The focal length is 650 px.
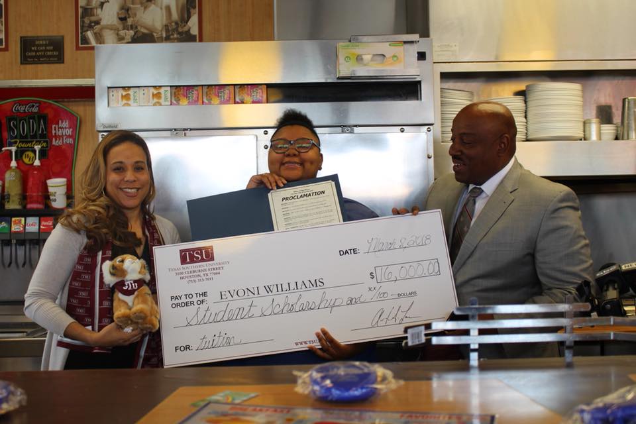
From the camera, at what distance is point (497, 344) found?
2312 mm

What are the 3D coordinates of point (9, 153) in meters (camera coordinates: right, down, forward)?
(-1.82, -0.35, 3.87)

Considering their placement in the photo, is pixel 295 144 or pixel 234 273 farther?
pixel 295 144

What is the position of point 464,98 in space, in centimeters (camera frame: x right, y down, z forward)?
(77, -60, 344)

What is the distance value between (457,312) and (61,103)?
3.23m

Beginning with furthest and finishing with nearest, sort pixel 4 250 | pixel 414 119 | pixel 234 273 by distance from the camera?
pixel 4 250
pixel 414 119
pixel 234 273

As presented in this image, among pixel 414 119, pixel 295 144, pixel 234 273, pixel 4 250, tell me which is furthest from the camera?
pixel 4 250

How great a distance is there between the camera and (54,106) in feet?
12.9

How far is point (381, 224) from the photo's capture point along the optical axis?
2.11 metres

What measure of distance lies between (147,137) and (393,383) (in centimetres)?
225

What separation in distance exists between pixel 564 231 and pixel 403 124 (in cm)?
111

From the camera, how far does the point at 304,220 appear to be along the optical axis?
7.24 ft

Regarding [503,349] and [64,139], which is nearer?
[503,349]

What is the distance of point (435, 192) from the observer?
285 centimetres

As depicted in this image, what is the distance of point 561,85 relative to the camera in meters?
3.32

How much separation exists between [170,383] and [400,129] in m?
2.07

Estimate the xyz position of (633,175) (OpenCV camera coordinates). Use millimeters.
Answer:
(1638, -191, 3400)

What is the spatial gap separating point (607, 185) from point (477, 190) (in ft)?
5.35

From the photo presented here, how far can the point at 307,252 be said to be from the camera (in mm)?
2066

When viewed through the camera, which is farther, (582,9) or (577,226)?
(582,9)

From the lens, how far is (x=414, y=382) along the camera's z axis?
1356 mm

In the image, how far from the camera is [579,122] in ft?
11.1

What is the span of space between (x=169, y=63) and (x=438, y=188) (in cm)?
142
